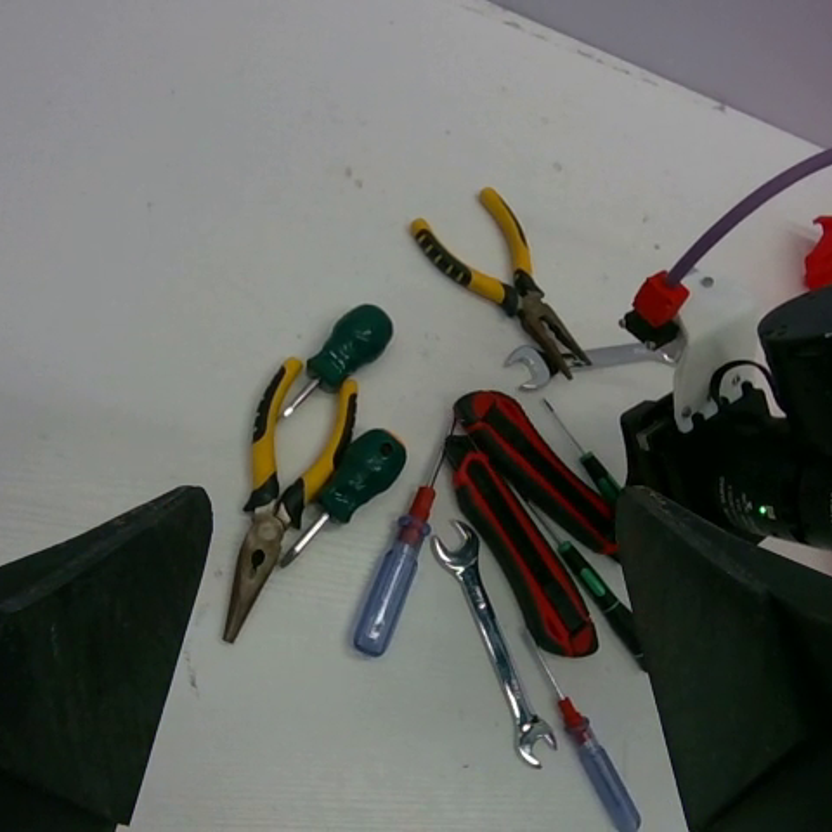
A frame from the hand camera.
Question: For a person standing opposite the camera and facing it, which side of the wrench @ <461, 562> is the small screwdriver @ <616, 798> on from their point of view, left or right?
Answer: left

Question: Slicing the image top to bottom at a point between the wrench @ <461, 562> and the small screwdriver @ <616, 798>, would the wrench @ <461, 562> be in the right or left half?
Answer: left

